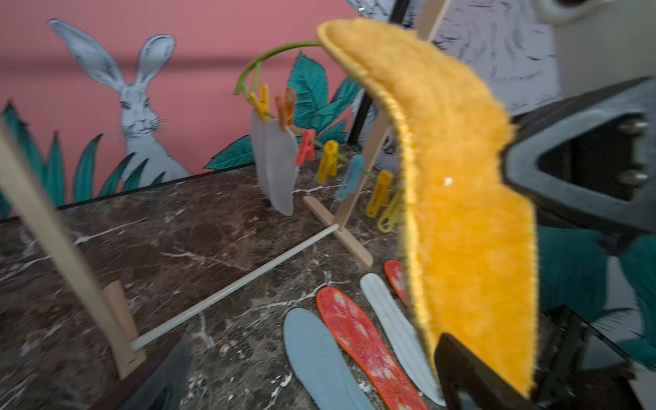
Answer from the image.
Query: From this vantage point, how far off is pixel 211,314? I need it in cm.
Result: 39.9 cm or so.
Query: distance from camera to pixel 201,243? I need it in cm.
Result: Somewhere near 48.0 cm.
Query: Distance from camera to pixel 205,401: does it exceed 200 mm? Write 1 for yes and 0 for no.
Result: 1
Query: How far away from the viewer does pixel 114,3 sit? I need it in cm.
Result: About 36.2 cm.
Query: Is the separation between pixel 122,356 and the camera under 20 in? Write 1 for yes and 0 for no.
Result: 1
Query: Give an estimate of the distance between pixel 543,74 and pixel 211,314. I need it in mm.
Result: That's roughly 779 mm.
